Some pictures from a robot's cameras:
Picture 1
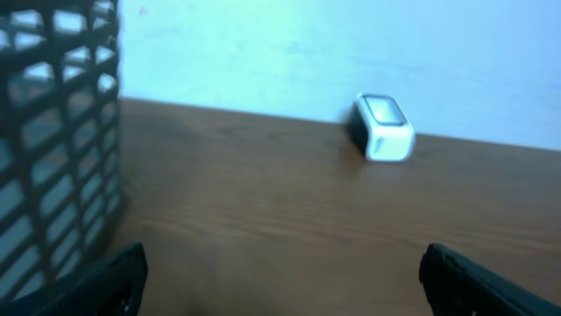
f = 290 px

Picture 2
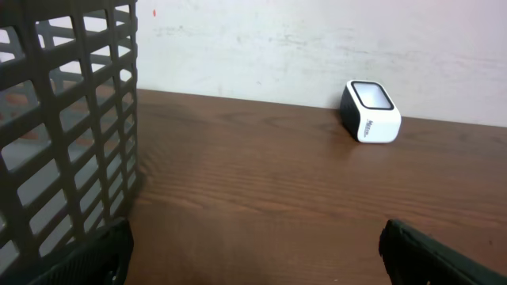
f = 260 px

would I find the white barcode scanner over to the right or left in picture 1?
right

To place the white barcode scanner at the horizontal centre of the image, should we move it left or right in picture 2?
left

